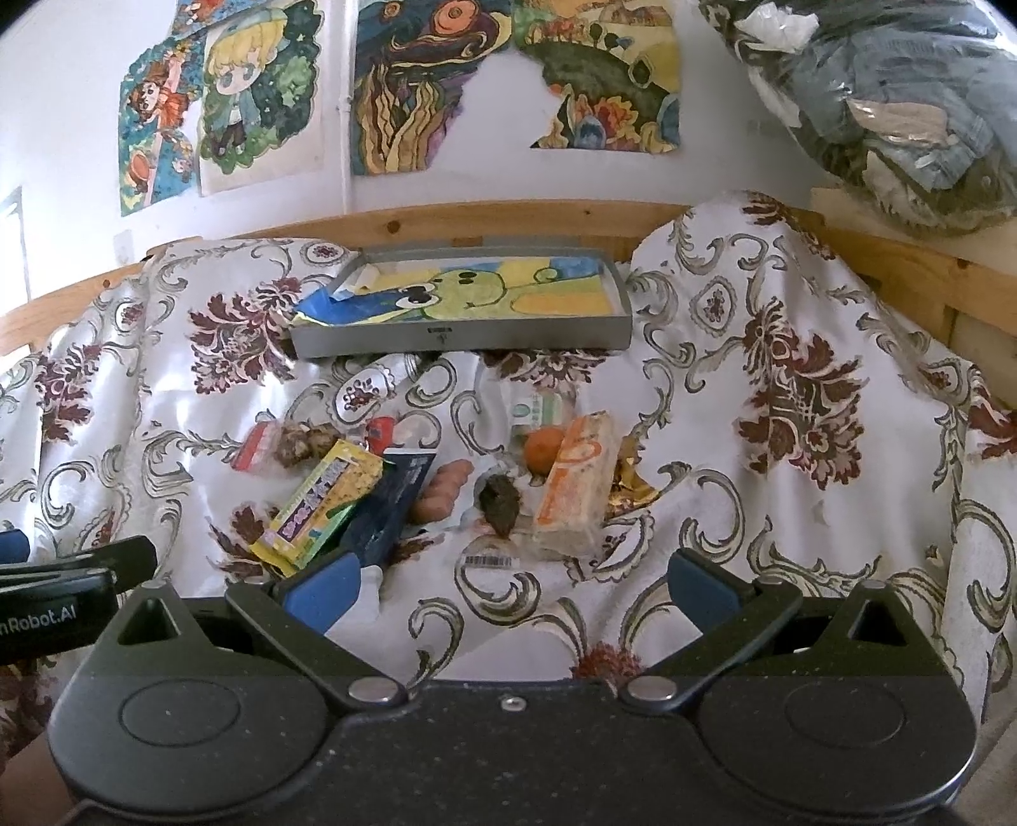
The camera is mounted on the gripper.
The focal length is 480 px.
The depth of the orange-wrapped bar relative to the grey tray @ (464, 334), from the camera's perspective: closer.
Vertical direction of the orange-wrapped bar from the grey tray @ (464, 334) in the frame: down
